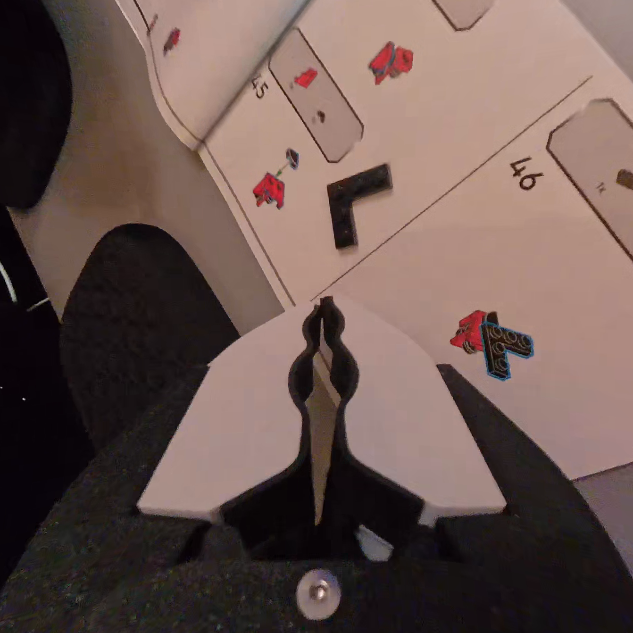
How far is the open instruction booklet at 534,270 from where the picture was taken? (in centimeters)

Estimated at 11.2 centimeters.

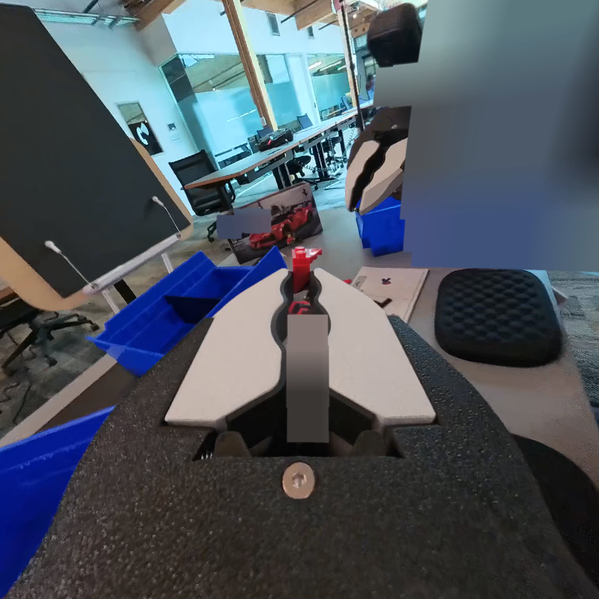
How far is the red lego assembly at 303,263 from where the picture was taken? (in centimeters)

Estimated at 12.8 centimeters.

